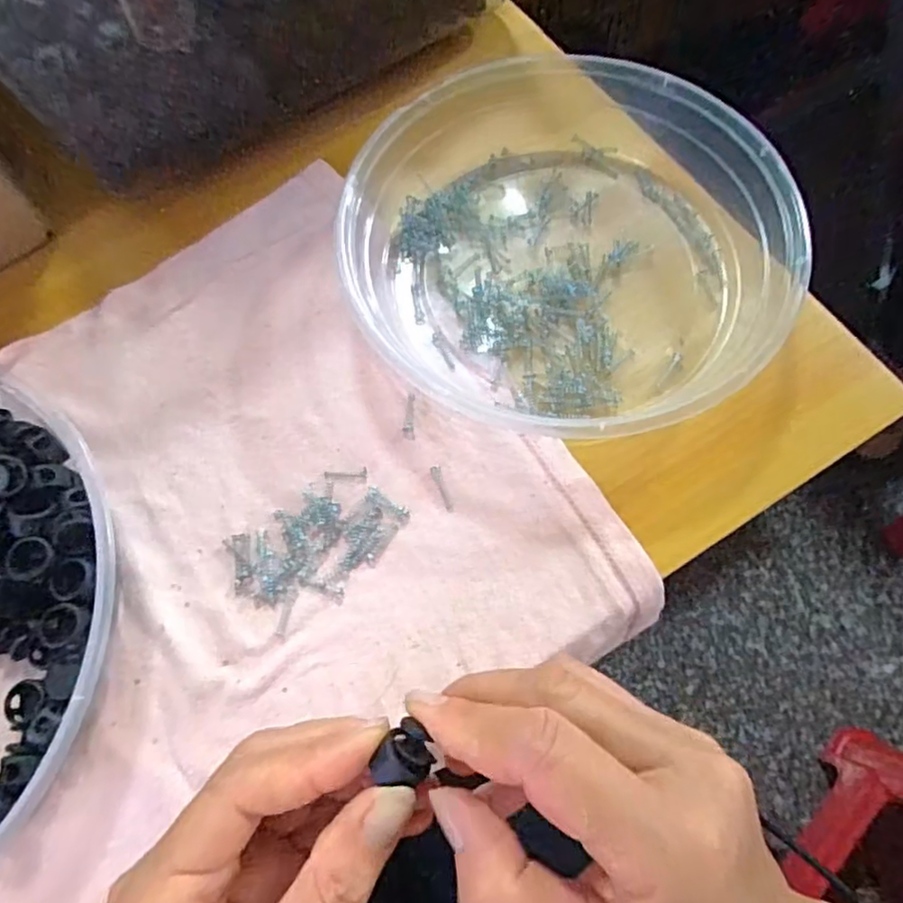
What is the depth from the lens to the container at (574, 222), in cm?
30.4
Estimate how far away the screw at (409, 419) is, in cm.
29.1
